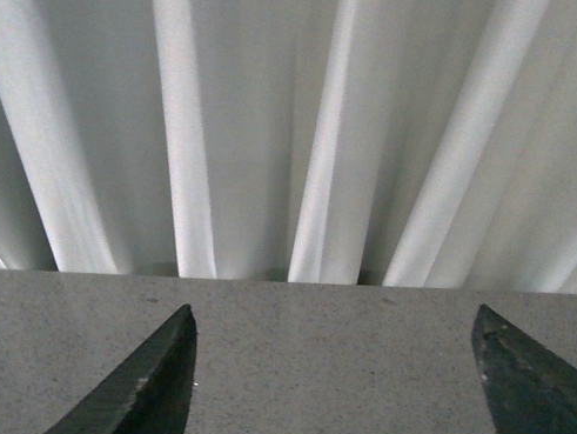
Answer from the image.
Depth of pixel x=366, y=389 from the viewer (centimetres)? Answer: Its depth is about 46.7 cm.
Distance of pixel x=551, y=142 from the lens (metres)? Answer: Roughly 0.478 m from the viewpoint.
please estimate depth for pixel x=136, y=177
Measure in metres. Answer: 0.530 m from the camera.
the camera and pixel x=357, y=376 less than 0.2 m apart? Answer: no
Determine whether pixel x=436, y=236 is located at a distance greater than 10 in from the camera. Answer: yes
